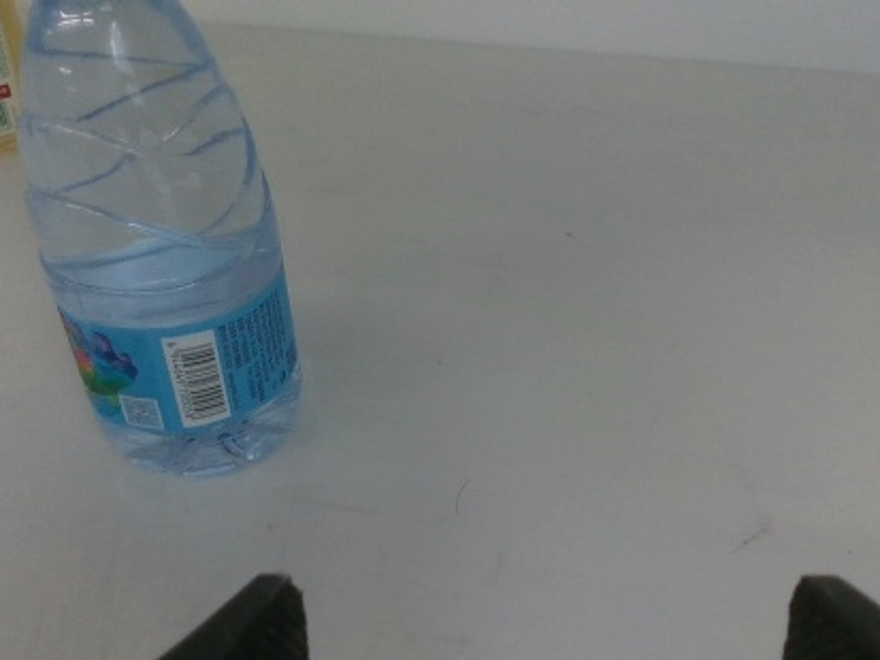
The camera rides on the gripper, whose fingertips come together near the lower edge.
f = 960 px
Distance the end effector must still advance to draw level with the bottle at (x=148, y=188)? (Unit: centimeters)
14cm.

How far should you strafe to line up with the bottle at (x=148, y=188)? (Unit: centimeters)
9cm to the left.

